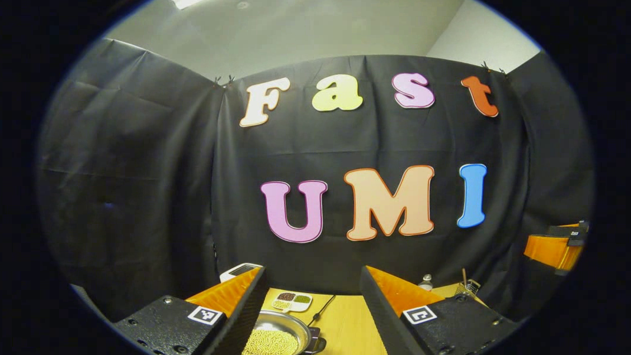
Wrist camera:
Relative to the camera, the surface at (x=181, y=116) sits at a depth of 0.72 m.
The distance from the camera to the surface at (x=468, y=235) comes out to 0.54 m.
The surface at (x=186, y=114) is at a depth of 0.75 m.
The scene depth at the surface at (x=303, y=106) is 0.77 m.
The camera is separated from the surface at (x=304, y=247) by 0.72 m.
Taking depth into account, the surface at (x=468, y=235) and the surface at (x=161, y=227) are 1.30 m apart.
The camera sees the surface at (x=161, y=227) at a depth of 0.59 m.
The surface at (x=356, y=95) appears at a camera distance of 0.70 m.
